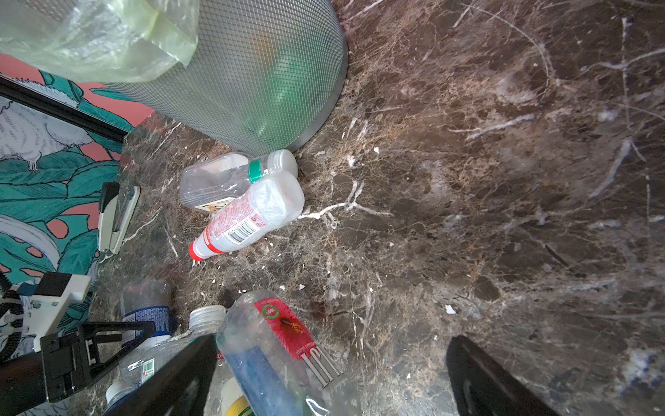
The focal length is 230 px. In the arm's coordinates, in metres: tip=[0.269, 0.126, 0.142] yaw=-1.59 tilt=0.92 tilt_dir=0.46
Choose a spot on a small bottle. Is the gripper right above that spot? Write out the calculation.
Small bottle: pixel (271, 204)
Spot straight below the gripper: (406, 321)
Gap right in the picture: about -0.108 m
Gap up in the picture: about 0.102 m
Picture right, in the arm's axes = (cos(yaw), sin(yaw)) = (cos(-1.59), sin(-1.59)) = (-0.019, -1.000)
Picture up, in the arm's axes = (-sin(yaw), cos(yaw)) = (1.000, -0.019)
Move = gap right * picture right + gap up * picture up = -0.108 * (-0.019, -1.000) + 0.102 * (1.000, -0.019) = (0.104, 0.106) m
Target = tip + move = (0.269, 0.126) + (0.104, 0.106) = (0.373, 0.232) m
Length of the move = sqrt(0.104^2 + 0.106^2) = 0.148 m
Lined up (within 0.02 m)? 0.148 >= 0.02, so no
